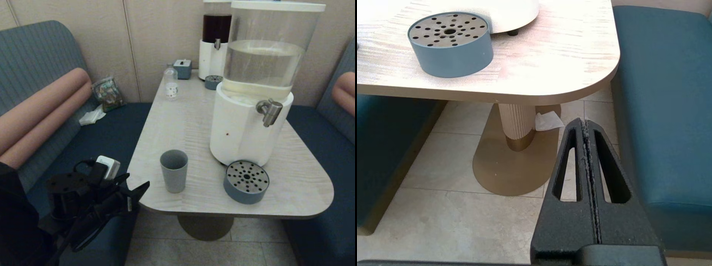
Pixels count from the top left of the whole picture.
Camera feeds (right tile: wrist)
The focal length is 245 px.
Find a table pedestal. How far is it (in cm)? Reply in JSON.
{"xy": [517, 126], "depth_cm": 108.3}
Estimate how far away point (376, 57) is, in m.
0.399
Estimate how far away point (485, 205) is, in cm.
100.7
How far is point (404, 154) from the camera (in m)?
1.029
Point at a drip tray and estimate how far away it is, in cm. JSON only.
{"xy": [450, 45], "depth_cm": 34.6}
